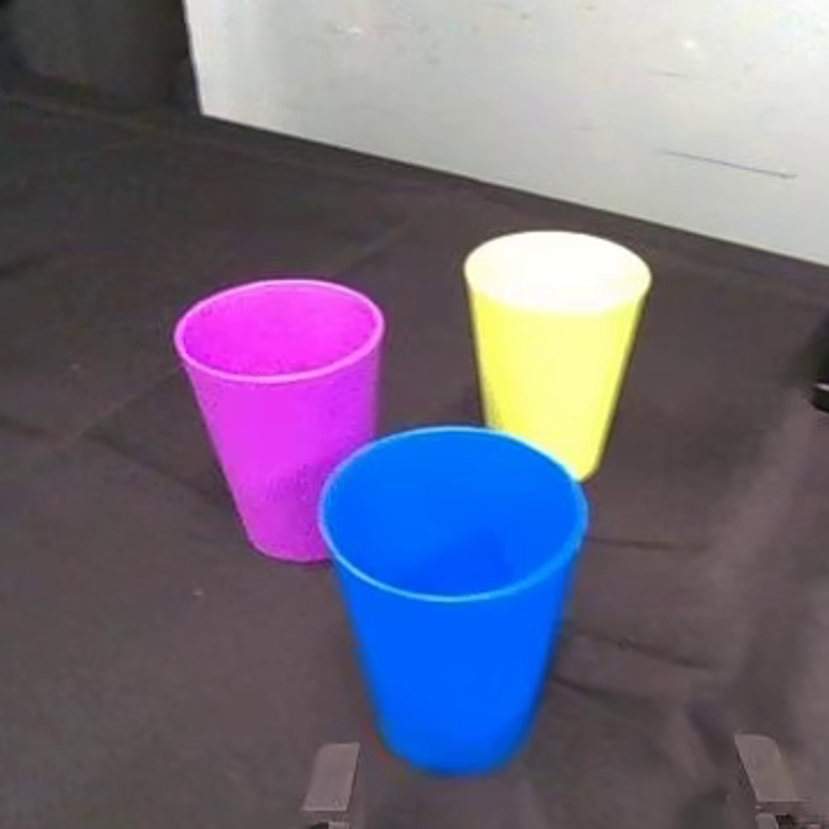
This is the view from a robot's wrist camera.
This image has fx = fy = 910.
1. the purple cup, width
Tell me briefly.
It's about 0.054 metres across.
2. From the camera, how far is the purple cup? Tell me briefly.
About 0.265 metres.
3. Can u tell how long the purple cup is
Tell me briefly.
My estimate is 0.095 metres.
